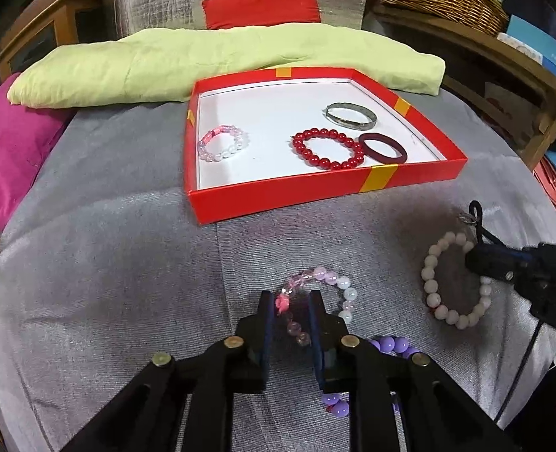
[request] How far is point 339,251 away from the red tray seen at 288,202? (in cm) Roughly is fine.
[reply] approx. 5 cm
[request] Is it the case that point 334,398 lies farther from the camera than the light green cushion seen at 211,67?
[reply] no
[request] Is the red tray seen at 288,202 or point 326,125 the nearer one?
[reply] the red tray seen at 288,202
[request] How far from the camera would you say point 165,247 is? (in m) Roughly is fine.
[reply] approx. 0.15 m
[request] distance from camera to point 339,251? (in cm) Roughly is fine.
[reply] approx. 15 cm
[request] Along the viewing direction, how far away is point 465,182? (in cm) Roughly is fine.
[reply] approx. 20 cm
